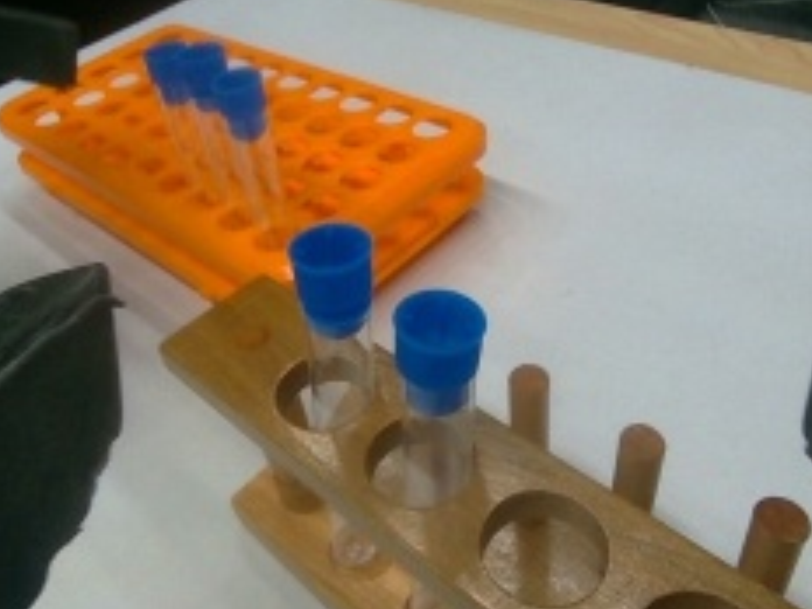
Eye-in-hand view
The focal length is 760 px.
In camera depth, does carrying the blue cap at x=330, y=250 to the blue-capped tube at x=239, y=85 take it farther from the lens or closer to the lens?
farther
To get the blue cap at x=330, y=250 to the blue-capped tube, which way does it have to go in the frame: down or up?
up
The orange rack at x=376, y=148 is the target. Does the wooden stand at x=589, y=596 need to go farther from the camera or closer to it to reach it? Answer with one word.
farther
